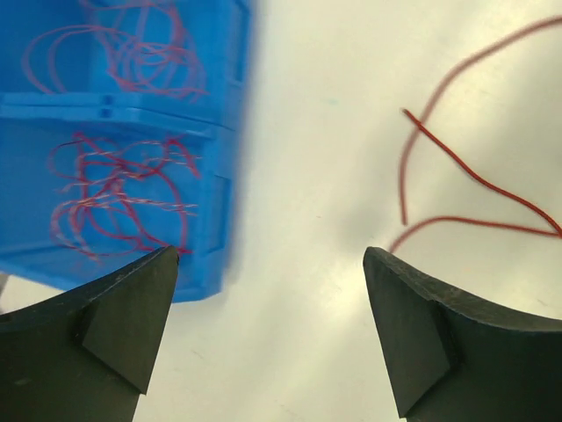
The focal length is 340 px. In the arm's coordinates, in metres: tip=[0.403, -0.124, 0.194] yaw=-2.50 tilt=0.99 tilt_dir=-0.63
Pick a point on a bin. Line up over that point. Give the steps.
Bin: pixel (211, 105)
Spot straight below the gripper: (356, 239)
Error right in the picture ≈ -0.105 m
Error up in the picture ≈ 0.113 m
Picture right, in the arm's axes = (cos(yaw), sin(yaw)) = (cos(-2.50), sin(-2.50)) = (-0.801, -0.598)
Picture up, in the arm's axes = (-sin(yaw), cos(yaw)) = (0.598, -0.801)
Move = error right × picture right + error up × picture up = -0.105 × (-0.801, -0.598) + 0.113 × (0.598, -0.801) = (0.152, -0.028) m
Target = tip + move = (0.403, -0.124) + (0.152, -0.028) = (0.555, -0.152) m
Distance to move = √(0.152² + (-0.028)²) = 0.155 m
Already lined up (within 0.02 m)? 0.155 ≥ 0.02, so no
